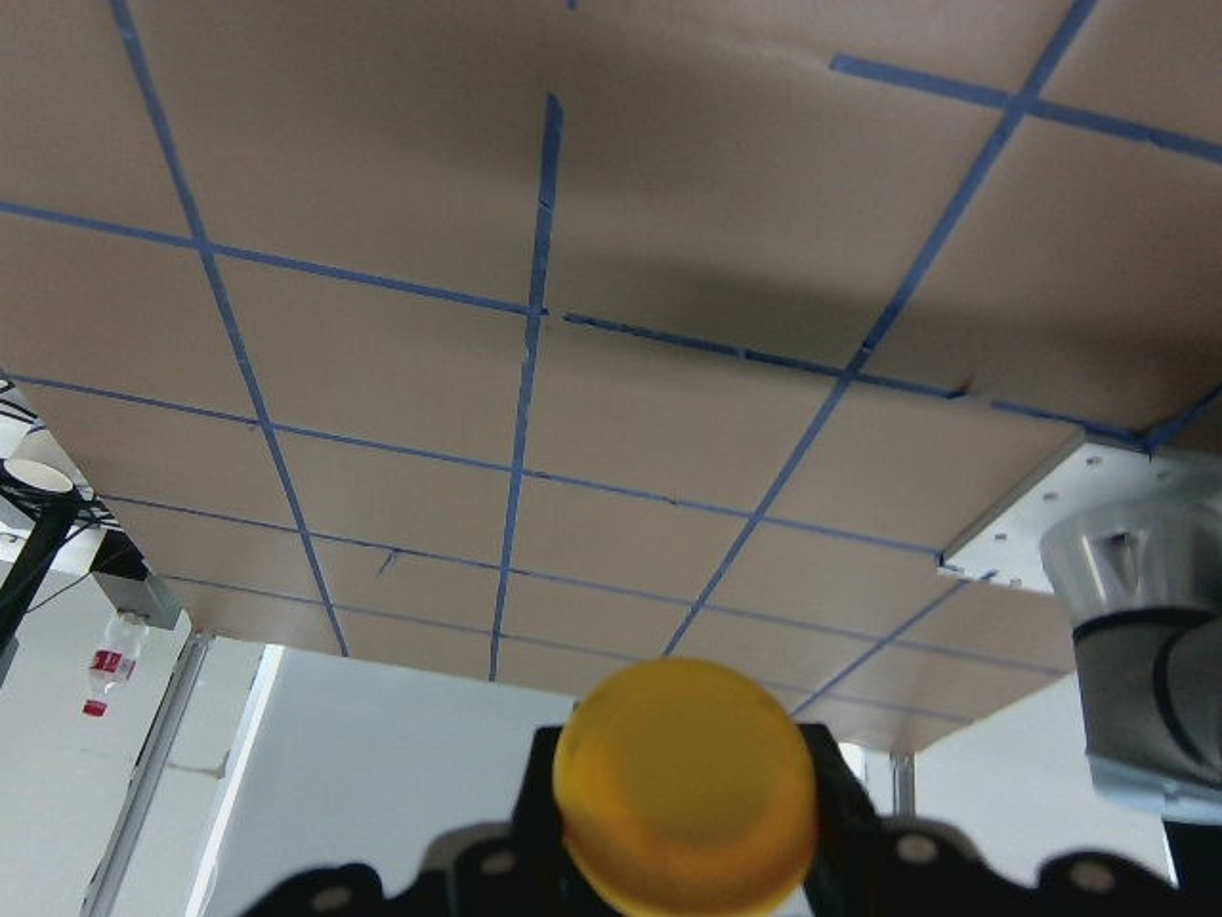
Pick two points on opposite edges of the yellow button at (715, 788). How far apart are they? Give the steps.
Real size ≈ 4.0 cm
Edge pixels: (554, 788), (814, 788)
Apparent size = 814 − 554 = 260 px
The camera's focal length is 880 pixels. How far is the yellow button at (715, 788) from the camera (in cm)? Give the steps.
Distance from the camera = focal length × real size ÷ apparent size = 880 × 4.0 ÷ 260 = 13.5 cm
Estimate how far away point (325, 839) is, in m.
2.059
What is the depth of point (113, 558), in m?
1.234
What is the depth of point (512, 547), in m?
1.009
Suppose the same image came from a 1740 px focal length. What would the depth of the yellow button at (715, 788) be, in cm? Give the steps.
Distance from the camera = focal length × real size ÷ apparent size = 1740 × 4.0 ÷ 260 = 26.8 cm
